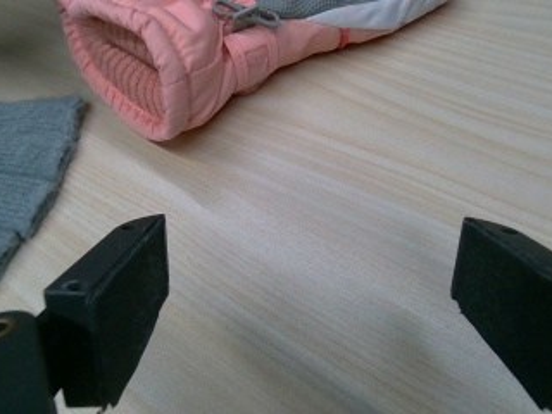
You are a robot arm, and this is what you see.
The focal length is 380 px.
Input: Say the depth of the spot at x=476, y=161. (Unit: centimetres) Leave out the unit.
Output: 15.0
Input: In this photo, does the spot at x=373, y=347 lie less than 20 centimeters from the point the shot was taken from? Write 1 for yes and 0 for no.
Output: 1
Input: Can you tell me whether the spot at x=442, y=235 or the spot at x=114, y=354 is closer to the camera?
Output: spot at x=114, y=354
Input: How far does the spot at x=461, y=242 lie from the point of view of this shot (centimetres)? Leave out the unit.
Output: 8.9
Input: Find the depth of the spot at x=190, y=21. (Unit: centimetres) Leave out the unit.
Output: 13.4
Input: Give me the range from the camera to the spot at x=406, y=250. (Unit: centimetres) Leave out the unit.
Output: 13.2
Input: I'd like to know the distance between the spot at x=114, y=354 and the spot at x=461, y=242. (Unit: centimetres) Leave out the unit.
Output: 7.9
